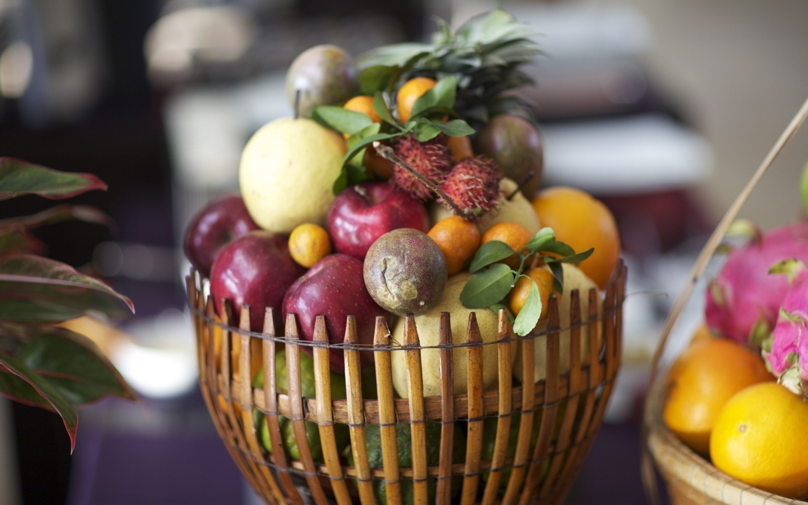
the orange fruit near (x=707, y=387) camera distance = 82.8 centimeters
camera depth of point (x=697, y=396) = 82.8 centimeters
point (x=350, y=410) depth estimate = 71.2 centimeters
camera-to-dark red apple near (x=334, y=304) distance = 73.5 centimeters
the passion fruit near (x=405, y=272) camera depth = 70.3 centimeters
